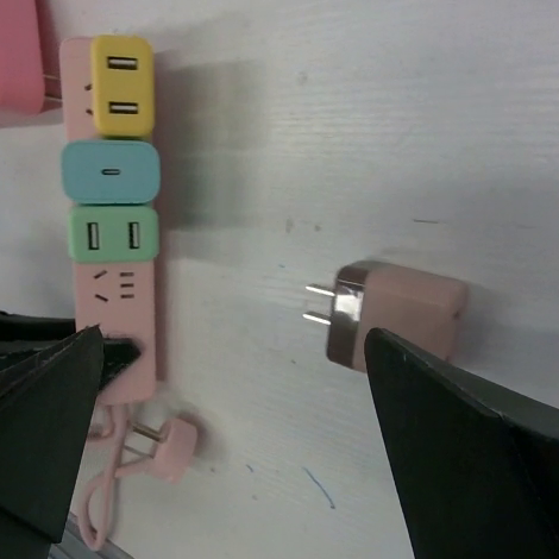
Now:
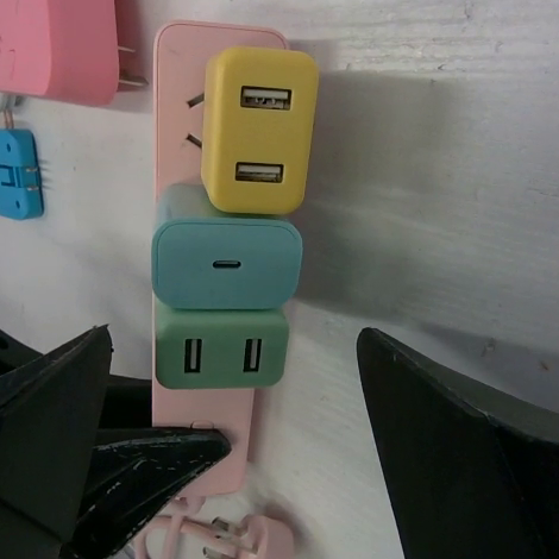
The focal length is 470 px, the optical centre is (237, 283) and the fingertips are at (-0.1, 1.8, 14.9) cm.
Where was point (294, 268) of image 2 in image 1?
[155, 172]
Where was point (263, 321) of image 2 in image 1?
[139, 210]
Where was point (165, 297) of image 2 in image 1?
[72, 195]
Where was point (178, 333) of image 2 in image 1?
[82, 218]
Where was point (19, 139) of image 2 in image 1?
out of view
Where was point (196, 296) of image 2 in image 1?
[92, 194]
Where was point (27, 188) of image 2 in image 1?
out of view
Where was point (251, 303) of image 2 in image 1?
[129, 197]
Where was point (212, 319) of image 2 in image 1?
[104, 209]
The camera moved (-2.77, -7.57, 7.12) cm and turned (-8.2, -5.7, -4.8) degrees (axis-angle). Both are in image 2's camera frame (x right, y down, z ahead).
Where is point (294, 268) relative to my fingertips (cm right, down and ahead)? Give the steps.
Match in image 1: (155, 172)
Lens distortion: small
Without the rotation = (155, 172) rotated by (8.2, 5.7, 4.8) degrees = (213, 95)
Shift in y = 95 - 268 = -173 px
Pixels from centre = 95 - 283 = -188 px
Depth = (focal length × move down - pixels from centre × move ahead) / shift = (470 × (-7.57) - (-188) × 7.12) / (-173) = (-3557.9 - (-1338.56)) / (-173) = -2219.34 / (-173) = 12.8 cm
Right of the camera = (x - centre x) × depth / focal length = (294 - 237) × 12.8 / 470 = 1.6 cm
Down from the camera = (y - centre y) × depth / focal length = (268 - 283) × 12.8 / 470 = -0.4 cm
From the fingertips = (right, down, depth) - fingertips = (1.6, -0.4, 12.8) - (-0.1, 1.8, 14.9) = (1.7, -2.2, -2.1) cm
Between the fingers? no
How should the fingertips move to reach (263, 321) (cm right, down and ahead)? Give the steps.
Match in image 1: (139, 210)
Lens distortion: small
Without the rotation = (139, 210) rotated by (8.2, 5.7, 4.8) degrees = (194, 135)
Shift in y = 135 - 321 = -186 px
Pixels from centre = 135 - 283 = -148 px
Depth = (focal length × move down - pixels from centre × move ahead) / shift = (470 × (-7.57) - (-148) × 7.12) / (-186) = (-3557.9 - (-1053.76)) / (-186) = -2504.14 / (-186) = 13.5 cm
Right of the camera = (x - centre x) × depth / focal length = (263 - 237) × 13.5 / 470 = 0.7 cm
Down from the camera = (y - centre y) × depth / focal length = (321 - 283) × 13.5 / 470 = 1.1 cm
From the fingertips = (right, down, depth) - fingertips = (0.7, 1.1, 13.5) - (-0.1, 1.8, 14.9) = (0.8, -0.7, -1.4) cm
Between the fingers? maybe
